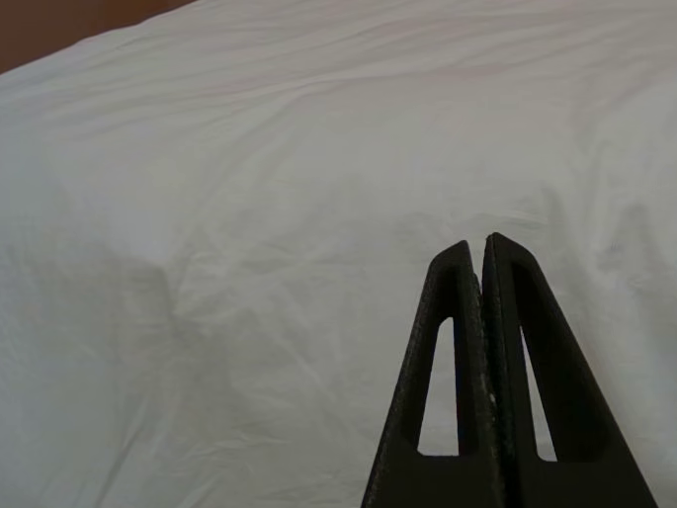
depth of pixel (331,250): 471mm.
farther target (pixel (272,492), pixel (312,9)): Pixel (312,9).
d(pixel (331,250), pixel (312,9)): 613mm.
